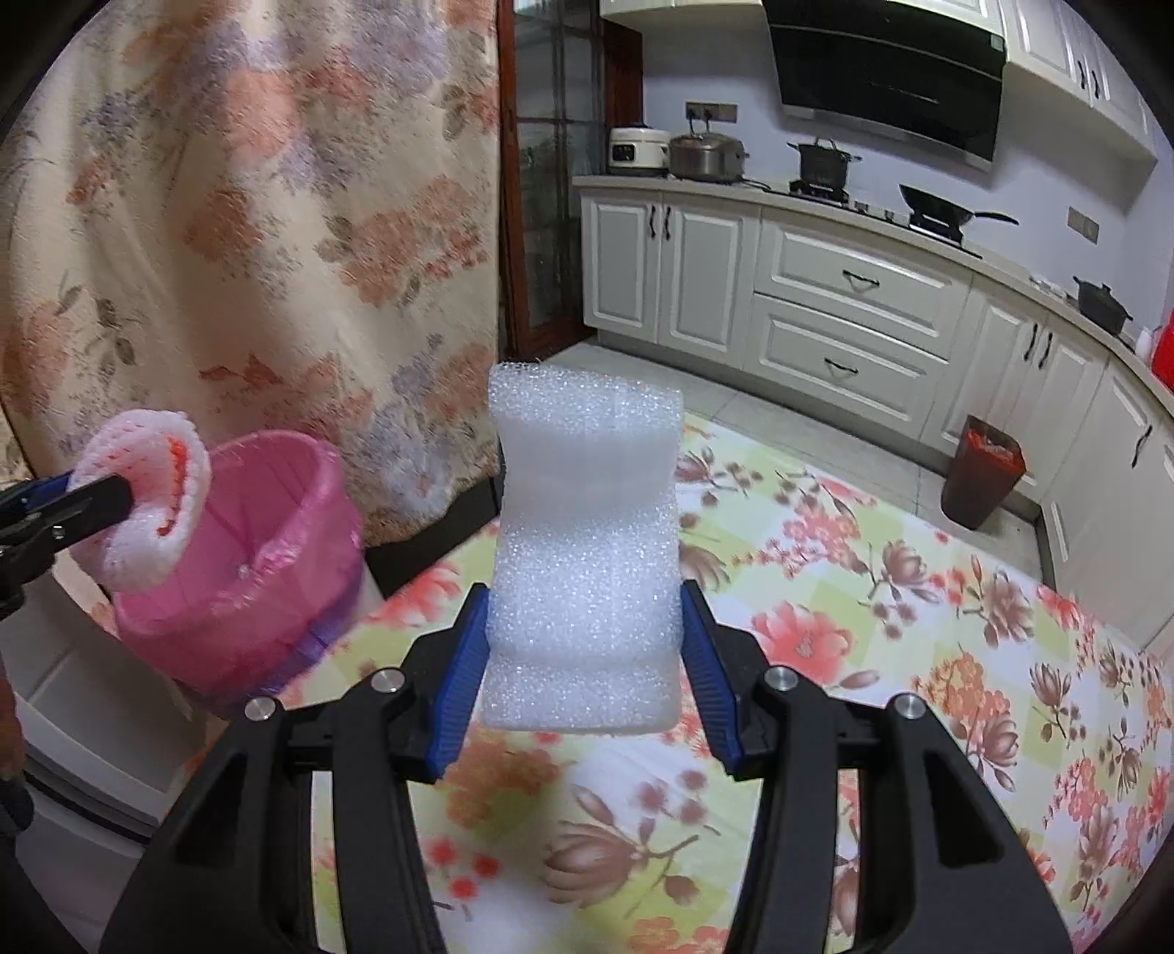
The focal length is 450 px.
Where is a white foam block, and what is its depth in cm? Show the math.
Pixel: (585, 594)
Edges: (497, 547), (677, 551)
Size in pixels = sqrt((677 - 497)^2 + (551 - 547)^2) = 180 px
Actual size ≈ 4.8 cm
Depth = focal length * actual size / size in pixels = 450 * 4.8 / 180 = 12.0 cm
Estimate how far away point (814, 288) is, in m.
1.254
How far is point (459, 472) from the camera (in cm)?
65.4
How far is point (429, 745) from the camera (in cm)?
6.4
